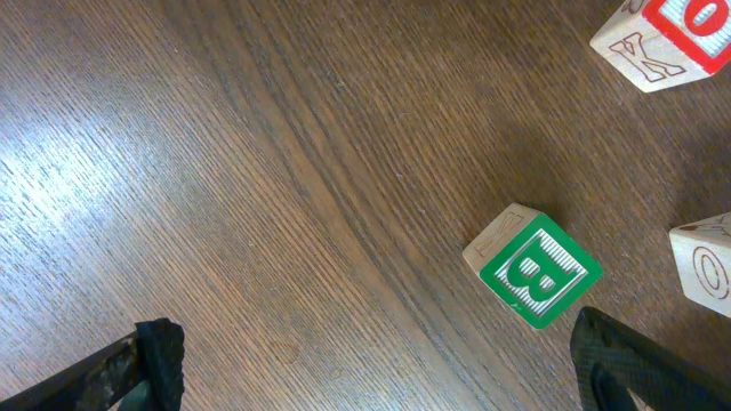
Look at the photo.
**Question:** how far forward along the tool axis is the cube @ (699, 239) relative to the finger tips
Round it.
**Answer:** about 4 centimeters

**Question:** Are my fingertips within 5.4 centimeters of the block @ (664, 39)? True or false?
**Answer:** false

**Question:** How far does the cube @ (699, 239) sit to either side of the jaws? Round it.
**Answer:** right 12 centimeters

